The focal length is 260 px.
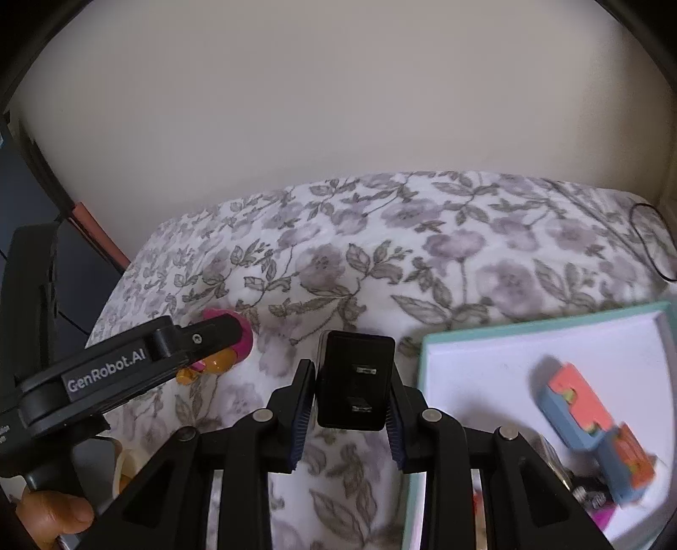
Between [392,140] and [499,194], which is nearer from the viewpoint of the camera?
[499,194]

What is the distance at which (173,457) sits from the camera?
0.168 feet

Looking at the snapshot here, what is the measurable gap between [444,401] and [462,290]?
105 mm

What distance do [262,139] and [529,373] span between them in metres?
0.519

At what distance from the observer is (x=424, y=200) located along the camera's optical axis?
0.312 m

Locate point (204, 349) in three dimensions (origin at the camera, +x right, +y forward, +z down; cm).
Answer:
(-6.9, 11.4, 2.5)

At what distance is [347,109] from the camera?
32.0cm

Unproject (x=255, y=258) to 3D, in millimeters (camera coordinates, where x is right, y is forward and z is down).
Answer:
(-126, 357, -57)

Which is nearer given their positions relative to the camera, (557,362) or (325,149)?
(557,362)

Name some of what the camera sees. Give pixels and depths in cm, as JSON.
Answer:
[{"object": "black adapter", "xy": [356, 379], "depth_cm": 10.3}]

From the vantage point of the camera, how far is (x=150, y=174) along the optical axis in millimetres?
532

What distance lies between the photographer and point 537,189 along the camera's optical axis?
0.262m

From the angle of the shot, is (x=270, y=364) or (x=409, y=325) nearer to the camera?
(x=409, y=325)

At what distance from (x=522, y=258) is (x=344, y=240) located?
0.684 ft

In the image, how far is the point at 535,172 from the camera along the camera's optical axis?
0.940ft

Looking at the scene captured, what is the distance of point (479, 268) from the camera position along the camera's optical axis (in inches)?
9.07

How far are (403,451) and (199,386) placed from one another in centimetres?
27.4

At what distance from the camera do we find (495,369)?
0.174m
